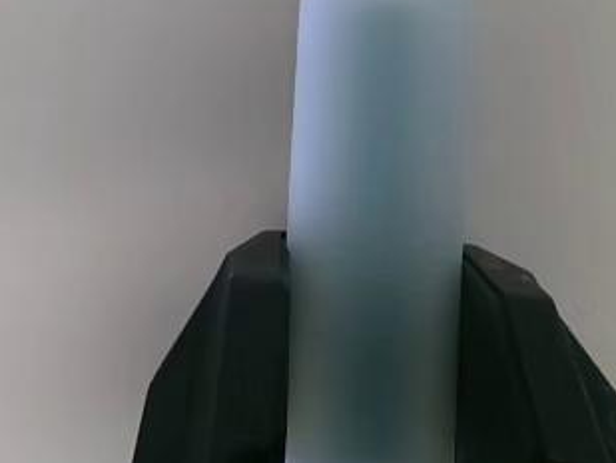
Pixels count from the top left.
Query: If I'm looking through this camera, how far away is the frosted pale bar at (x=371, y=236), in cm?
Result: 11.3 cm
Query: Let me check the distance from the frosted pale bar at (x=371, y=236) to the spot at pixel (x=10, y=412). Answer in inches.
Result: 2.7 in
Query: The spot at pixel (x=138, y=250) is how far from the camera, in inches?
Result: 5.1 in
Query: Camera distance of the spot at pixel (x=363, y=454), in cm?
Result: 11.1 cm
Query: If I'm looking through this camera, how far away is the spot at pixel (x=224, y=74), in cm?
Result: 13.1 cm
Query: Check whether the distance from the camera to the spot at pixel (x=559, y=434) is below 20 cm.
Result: Yep
